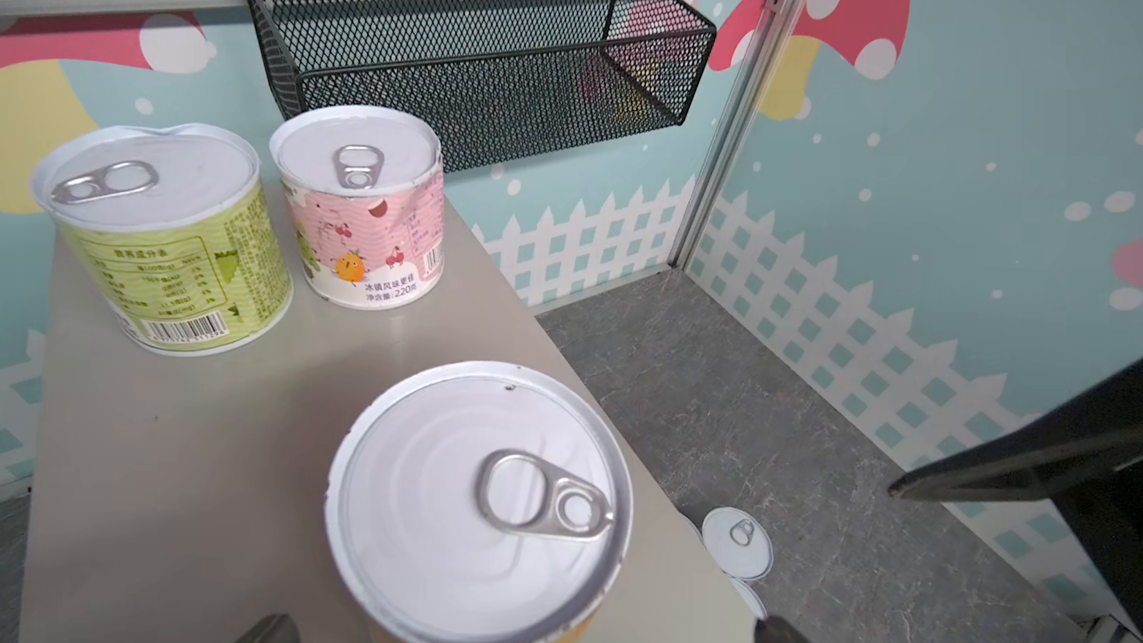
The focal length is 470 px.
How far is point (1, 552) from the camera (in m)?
0.471
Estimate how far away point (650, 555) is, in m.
0.173
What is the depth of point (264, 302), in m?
0.212
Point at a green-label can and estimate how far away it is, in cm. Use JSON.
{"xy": [154, 201], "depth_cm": 17.3}
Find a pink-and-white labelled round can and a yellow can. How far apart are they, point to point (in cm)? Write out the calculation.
Pink-and-white labelled round can: pixel (357, 159), depth ≈ 20.8 cm
Yellow can: pixel (477, 482), depth ≈ 11.7 cm
Gap across the image ≈ 13.2 cm
Depth gap = 20.8 - 11.7 = 9.1 cm
Total distance = sqrt(gap across the image^2 + depth gap^2) = sqrt(13.2^2 + 9.1^2) = 16.0 cm
